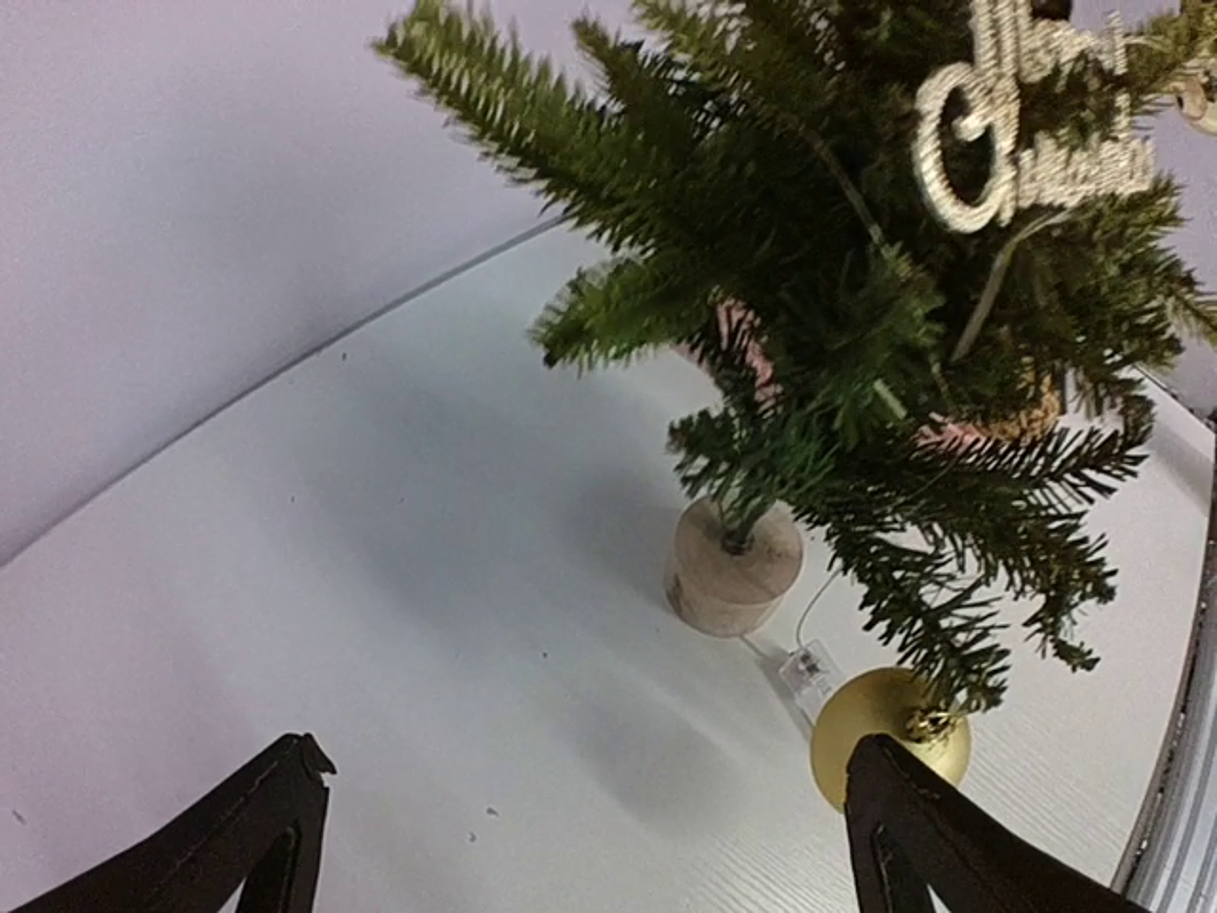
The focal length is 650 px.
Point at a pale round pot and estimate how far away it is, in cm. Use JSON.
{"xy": [725, 594], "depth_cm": 33.4}
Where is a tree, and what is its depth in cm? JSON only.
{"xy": [736, 162], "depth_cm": 12.4}
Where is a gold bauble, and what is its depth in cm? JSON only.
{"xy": [885, 702], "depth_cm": 16.9}
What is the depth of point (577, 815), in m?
0.300
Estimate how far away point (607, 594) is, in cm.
38.4
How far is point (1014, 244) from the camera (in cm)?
11.3
